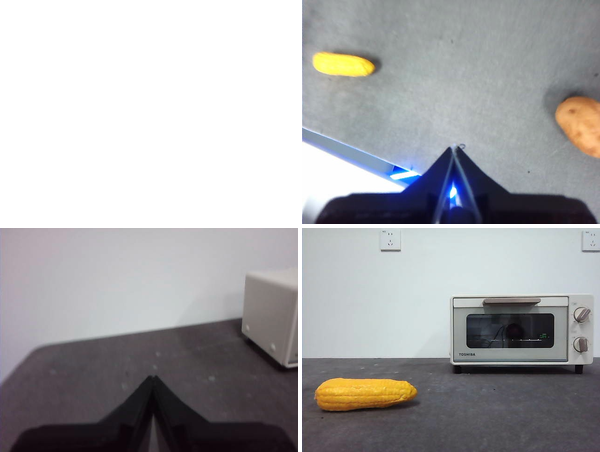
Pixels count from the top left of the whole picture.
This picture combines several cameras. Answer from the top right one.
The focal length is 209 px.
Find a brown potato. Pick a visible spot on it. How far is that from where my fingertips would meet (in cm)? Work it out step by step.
Where the fingertips would meet: at (454, 151), depth ≈ 13.4 cm
Brown potato: at (580, 124), depth ≈ 28.4 cm
Forward = object depth − fingertip depth = 28.4 − 13.4 = 15.0 cm
Right of the fingertips ≈ 16.9 cm
Down from the fingertips ≈ -0.8 cm
Straight-line distance = √(forward² + right² + down²) = √(15.0² + 16.9² + (-0.8)²) = 22.6 cm
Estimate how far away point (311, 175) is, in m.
0.451
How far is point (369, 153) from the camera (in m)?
0.419
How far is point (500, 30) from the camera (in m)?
0.375
